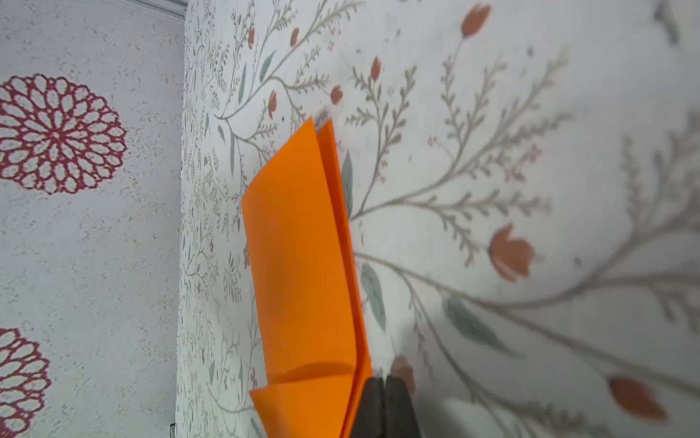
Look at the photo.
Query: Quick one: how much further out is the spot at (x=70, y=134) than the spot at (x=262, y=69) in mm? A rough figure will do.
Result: 342 mm
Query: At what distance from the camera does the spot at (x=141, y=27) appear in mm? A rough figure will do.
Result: 596 mm
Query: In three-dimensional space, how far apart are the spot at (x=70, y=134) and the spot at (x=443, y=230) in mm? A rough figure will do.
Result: 677 mm
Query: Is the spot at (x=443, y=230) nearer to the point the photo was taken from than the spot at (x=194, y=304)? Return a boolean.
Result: true
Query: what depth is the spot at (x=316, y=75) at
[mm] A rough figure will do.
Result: 152 mm
